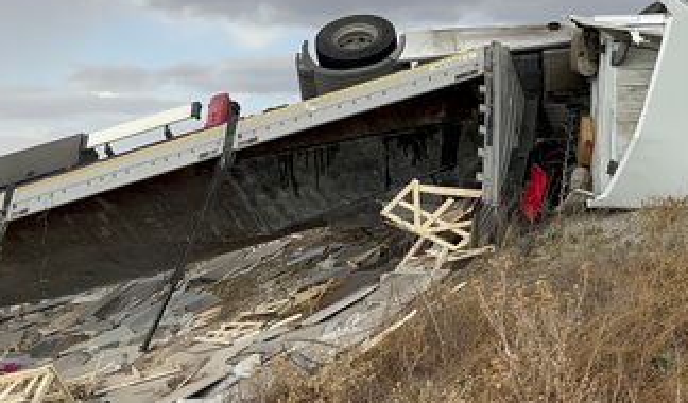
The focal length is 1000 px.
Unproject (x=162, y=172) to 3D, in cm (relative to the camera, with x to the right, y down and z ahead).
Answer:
(-182, -29, 993)

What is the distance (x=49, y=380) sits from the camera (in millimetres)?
8023

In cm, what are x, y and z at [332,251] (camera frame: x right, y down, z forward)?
(-15, 60, 1213)

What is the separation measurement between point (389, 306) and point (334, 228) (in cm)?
435

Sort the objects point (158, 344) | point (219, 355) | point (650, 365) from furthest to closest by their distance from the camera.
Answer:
point (158, 344) → point (219, 355) → point (650, 365)

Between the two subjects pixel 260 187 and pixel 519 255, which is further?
pixel 260 187

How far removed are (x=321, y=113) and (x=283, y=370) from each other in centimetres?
347

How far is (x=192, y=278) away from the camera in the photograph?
1280cm

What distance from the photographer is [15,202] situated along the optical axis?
32.7 ft

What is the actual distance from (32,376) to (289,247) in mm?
5276

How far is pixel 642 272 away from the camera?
705 centimetres

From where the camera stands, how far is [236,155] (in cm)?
1031

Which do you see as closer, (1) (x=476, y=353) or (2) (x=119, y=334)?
(1) (x=476, y=353)

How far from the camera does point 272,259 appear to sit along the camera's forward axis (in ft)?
41.4

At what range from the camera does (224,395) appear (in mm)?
7071

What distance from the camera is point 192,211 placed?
35.6 ft

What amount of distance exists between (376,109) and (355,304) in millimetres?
2261

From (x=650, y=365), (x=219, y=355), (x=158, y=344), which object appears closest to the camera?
(x=650, y=365)

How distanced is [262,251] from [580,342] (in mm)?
7830

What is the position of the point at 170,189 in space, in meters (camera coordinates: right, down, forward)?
(-1.85, -0.12, 10.56)

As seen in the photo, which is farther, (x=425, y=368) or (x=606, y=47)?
(x=606, y=47)

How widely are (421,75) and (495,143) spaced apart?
3.24 feet

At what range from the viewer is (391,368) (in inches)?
264
